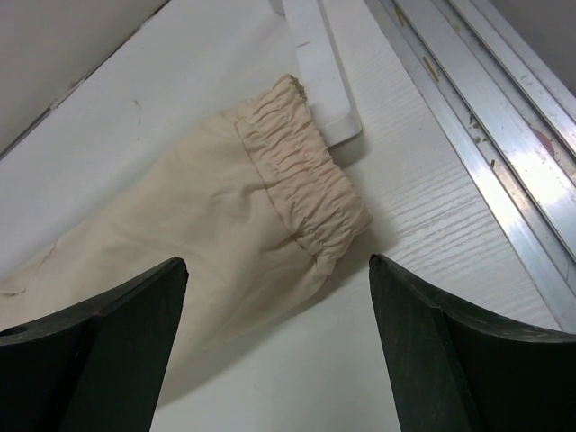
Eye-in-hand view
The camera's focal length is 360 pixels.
distance camera point (319, 218)
No need to be exact. Answer: approx. 20 cm
depth of point (175, 90) relative to point (233, 358), how much more
No need to be exact. Answer: approx. 13 cm
Where along the depth axis is point (256, 180), counting from the camera? No need to be exact. Answer: approx. 21 cm
Report the depth value at point (114, 321). No need to be exact. Answer: approx. 9 cm
Can you tell how far point (92, 327) is from the camera? No need to be exact. Answer: approx. 8 cm
Point (198, 66) — depth? No need to be exact. Answer: approx. 37 cm
Based on this photo, what's the distance between point (319, 218) and point (114, 321)? No need to be exact. Answer: approx. 13 cm
